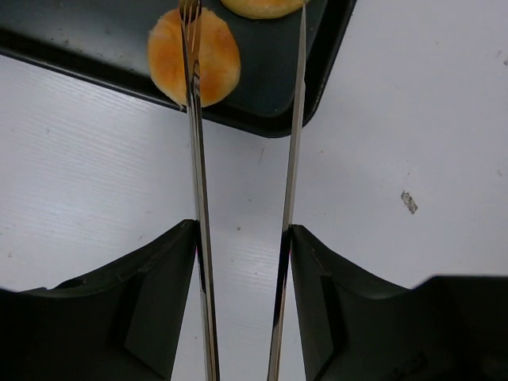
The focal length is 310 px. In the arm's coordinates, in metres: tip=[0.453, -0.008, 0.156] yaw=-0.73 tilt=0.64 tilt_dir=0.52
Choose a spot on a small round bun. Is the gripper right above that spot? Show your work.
Small round bun: pixel (219, 55)
Where the gripper would land: (212, 170)
Gap right in the picture ~ 0.003 m
Gap up in the picture ~ 0.090 m
Picture right, in the arm's axes = (cos(yaw), sin(yaw)) = (cos(-0.73), sin(-0.73)) = (0.745, -0.667)
Picture up, in the arm's axes = (-sin(yaw), cos(yaw)) = (0.667, 0.745)
Move = gap right * picture right + gap up * picture up = 0.003 * (0.745, -0.667) + 0.090 * (0.667, 0.745) = (0.062, 0.065) m
Target = tip + move = (0.453, -0.008) + (0.062, 0.065) = (0.515, 0.057) m
Distance to move = sqrt(0.062**2 + 0.065**2) = 0.090 m
Lined up (within 0.02 m)? 0.090 >= 0.02, so no
